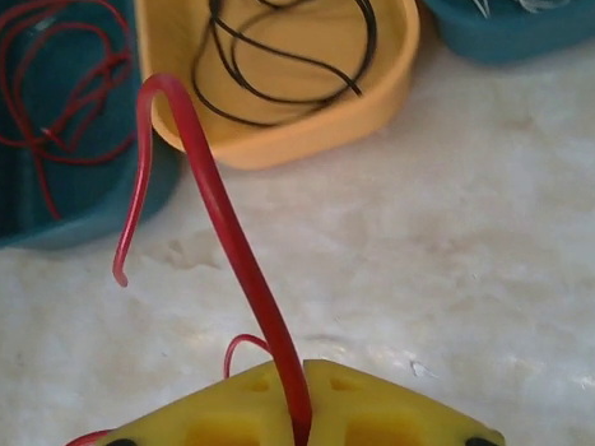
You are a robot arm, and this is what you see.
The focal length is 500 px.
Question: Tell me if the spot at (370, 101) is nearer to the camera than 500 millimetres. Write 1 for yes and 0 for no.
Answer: 1

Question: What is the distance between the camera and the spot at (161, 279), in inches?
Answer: About 13.4 inches

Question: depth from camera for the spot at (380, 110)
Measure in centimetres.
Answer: About 28.2 centimetres

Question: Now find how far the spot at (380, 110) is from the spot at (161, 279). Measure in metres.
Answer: About 0.183 metres

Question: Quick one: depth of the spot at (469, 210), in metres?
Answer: About 0.290 metres

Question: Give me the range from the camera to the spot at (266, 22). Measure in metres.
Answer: About 0.358 metres

